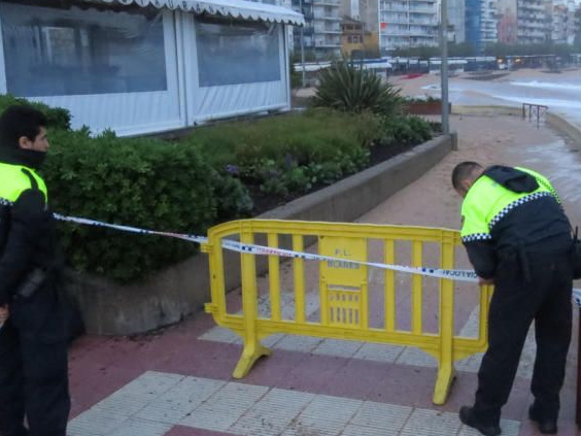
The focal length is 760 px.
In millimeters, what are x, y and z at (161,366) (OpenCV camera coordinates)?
(-915, 1056, 5476)

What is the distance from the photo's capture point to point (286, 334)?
5.84 m

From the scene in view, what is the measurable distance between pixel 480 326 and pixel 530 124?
23691 mm

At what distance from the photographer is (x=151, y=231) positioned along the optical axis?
5.61m

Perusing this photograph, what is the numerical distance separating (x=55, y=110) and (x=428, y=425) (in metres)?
6.10

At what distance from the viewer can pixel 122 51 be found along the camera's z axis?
12551 mm

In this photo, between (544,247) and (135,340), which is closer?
(544,247)

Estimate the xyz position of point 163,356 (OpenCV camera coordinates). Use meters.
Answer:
(-0.93, 1.02, 5.67)

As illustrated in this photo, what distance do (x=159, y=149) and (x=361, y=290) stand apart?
7.02 ft

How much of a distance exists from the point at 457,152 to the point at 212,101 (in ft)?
20.3

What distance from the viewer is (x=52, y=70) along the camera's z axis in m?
11.5

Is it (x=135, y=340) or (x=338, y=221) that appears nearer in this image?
(x=135, y=340)

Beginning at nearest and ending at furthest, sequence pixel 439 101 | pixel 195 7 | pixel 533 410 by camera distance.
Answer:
1. pixel 533 410
2. pixel 195 7
3. pixel 439 101

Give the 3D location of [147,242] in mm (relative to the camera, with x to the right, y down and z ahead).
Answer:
(-1083, 190, 5898)

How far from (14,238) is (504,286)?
241cm

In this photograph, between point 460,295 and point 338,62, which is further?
point 338,62

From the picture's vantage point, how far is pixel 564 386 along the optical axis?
4.73 m

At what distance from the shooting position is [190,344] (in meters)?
5.87

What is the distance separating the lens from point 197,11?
13200 mm

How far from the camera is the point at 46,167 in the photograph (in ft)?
19.5

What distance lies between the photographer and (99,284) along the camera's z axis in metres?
6.02

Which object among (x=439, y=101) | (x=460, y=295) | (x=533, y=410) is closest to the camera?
(x=533, y=410)

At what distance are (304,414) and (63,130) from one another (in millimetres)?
4295
